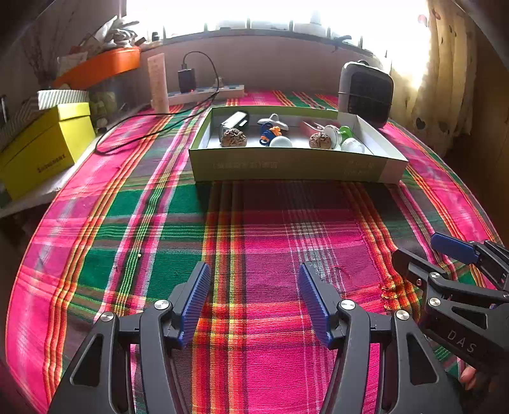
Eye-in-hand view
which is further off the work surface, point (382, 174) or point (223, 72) point (223, 72)
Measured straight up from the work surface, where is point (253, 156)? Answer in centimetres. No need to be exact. 3 centimetres
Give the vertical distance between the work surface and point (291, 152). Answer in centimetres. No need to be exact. 3 centimetres
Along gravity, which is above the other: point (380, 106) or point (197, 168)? point (380, 106)
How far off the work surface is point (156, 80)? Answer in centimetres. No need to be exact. 9 centimetres
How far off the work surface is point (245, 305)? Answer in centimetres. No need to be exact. 0 centimetres
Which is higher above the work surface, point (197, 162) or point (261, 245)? point (197, 162)
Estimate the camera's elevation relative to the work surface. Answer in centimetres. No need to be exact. 12 centimetres
